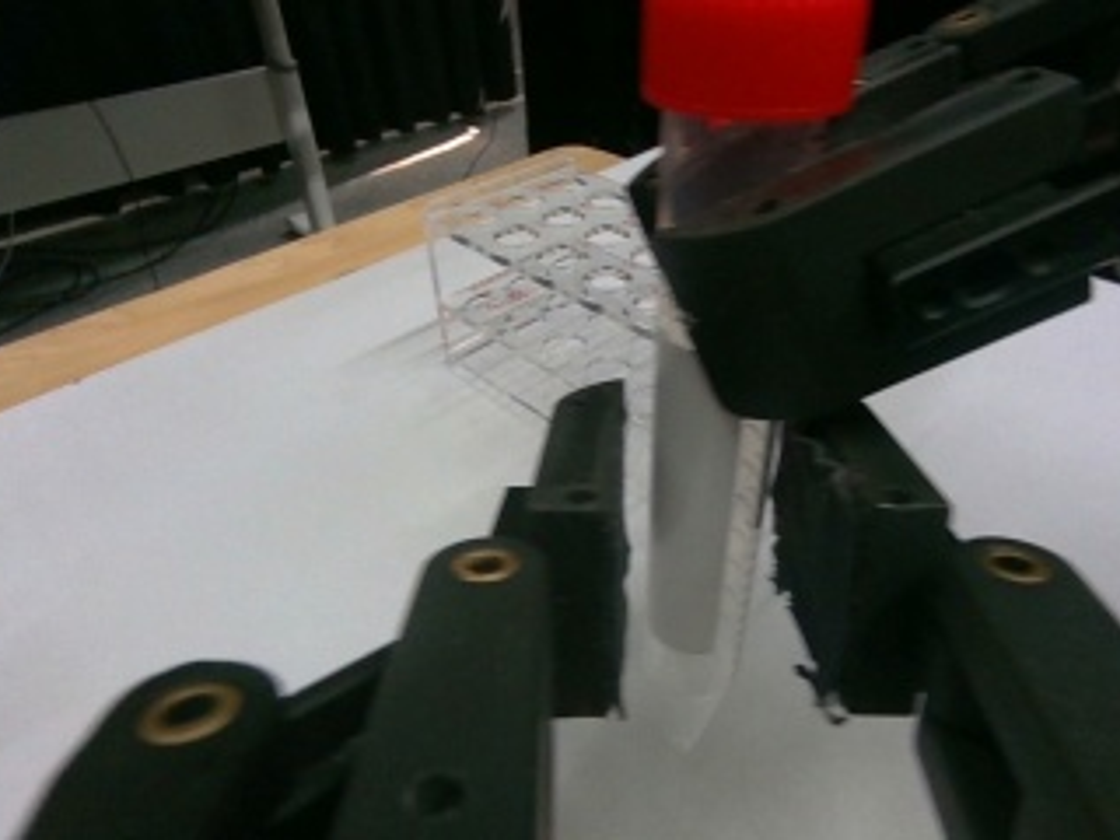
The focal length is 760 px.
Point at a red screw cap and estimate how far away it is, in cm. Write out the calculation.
Pixel: (750, 61)
Opposite edges: (645, 61), (859, 61)
Size in the image = 859 - 645 = 214 px
Physical size ≈ 2.0 cm
Distance = focal length * physical size / size in the image = 760 * 2.0 / 214 = 7.1 cm
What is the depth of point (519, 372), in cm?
33.6
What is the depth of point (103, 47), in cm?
160.2
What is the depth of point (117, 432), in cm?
30.3
